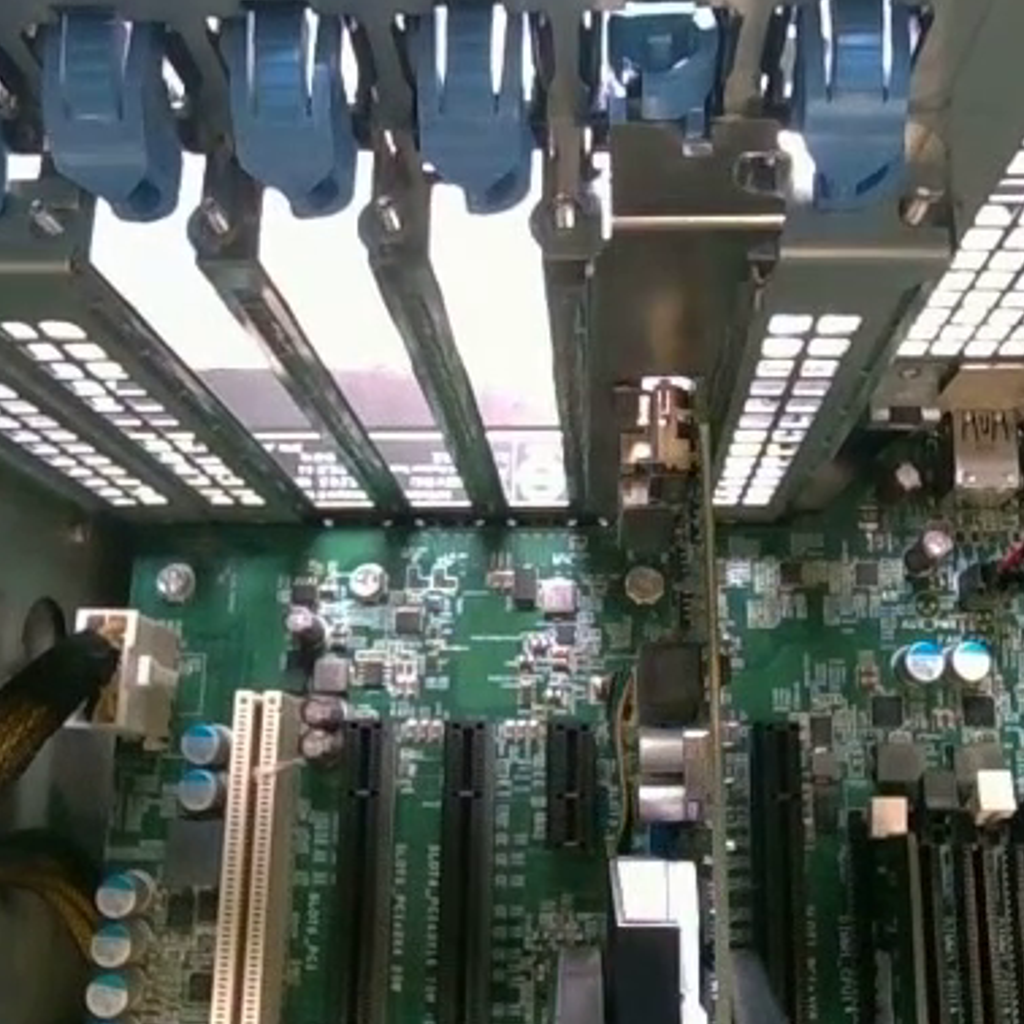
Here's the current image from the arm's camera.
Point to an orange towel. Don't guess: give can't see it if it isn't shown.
can't see it
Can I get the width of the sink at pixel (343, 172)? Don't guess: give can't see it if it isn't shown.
can't see it
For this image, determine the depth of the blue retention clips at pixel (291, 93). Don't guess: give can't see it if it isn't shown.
The blue retention clips at pixel (291, 93) is at a depth of 0.112 metres.
